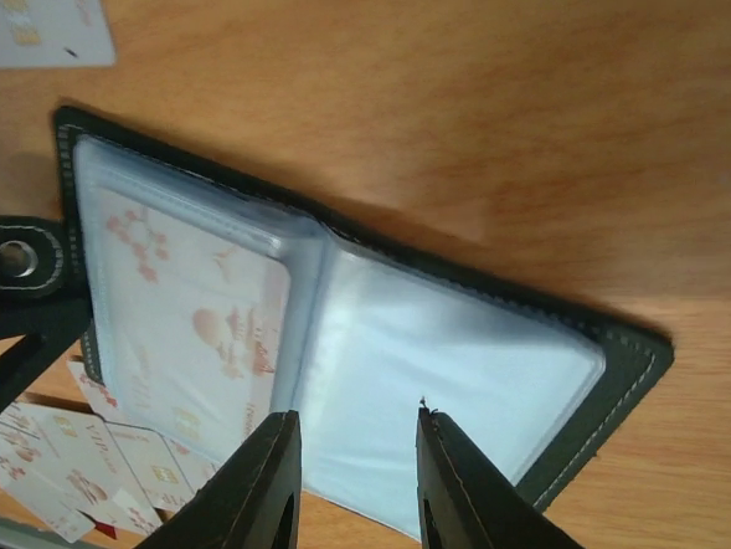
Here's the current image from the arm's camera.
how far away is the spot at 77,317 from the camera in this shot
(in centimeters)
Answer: 14cm
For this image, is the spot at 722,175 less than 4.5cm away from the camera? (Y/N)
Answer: N
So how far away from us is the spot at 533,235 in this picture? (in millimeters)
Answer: 98mm
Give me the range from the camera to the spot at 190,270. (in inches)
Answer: 5in
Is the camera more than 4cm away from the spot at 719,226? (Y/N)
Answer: Y
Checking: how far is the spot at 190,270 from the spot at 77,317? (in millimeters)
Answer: 51mm
